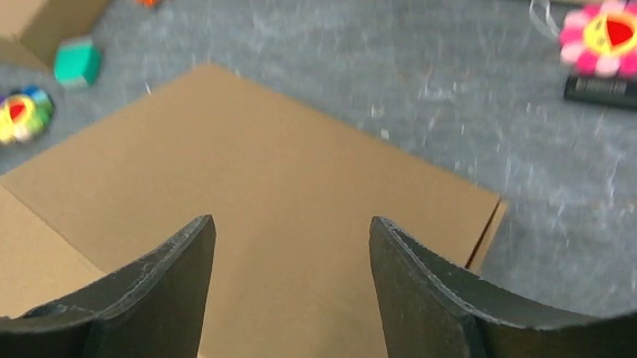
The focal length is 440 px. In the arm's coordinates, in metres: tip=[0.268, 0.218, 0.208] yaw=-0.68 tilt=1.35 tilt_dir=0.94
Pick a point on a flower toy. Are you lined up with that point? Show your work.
Flower toy: at (20, 115)
Going straight down, the gripper lands at: (330, 279)
Offset right in the picture ≈ -0.335 m
Offset up in the picture ≈ 0.209 m
Picture right, in the arm's axes = (cos(yaw), sin(yaw)) = (cos(-0.68), sin(-0.68)) = (0.778, -0.629)
Picture up, in the arm's axes = (-sin(yaw), cos(yaw)) = (0.629, 0.778)
Move = offset right × picture right + offset up × picture up = -0.335 × (0.778, -0.629) + 0.209 × (0.629, 0.778) = (-0.129, 0.373) m
New position = tip + move = (0.268, 0.218) + (-0.129, 0.373) = (0.139, 0.591) m
Length of the move = √((-0.129)² + 0.373²) = 0.395 m
Lined up (within 0.02 m)? 0.395 ≥ 0.02, so no
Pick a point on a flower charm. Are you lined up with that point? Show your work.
Flower charm: at (607, 39)
Going straight down, the gripper lands at: (330, 279)
Offset right in the picture ≈ 0.216 m
Offset up in the picture ≈ 0.194 m
Picture right, in the arm's axes = (cos(yaw), sin(yaw)) = (cos(-0.68), sin(-0.68)) = (0.778, -0.629)
Picture up, in the arm's axes = (-sin(yaw), cos(yaw)) = (0.629, 0.778)
Move = offset right × picture right + offset up × picture up = 0.216 × (0.778, -0.629) + 0.194 × (0.629, 0.778) = (0.290, 0.015) m
New position = tip + move = (0.268, 0.218) + (0.290, 0.015) = (0.558, 0.233) m
Length of the move = √(0.290² + 0.015²) = 0.290 m
Lined up (within 0.02 m)? 0.290 ≥ 0.02, so no
